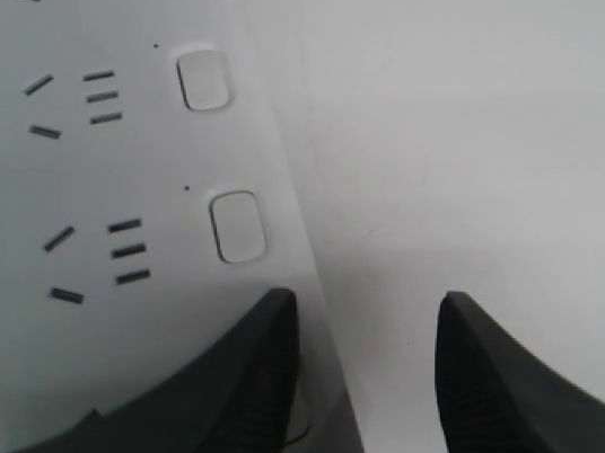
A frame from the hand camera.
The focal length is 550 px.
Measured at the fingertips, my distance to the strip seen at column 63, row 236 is 7 cm.
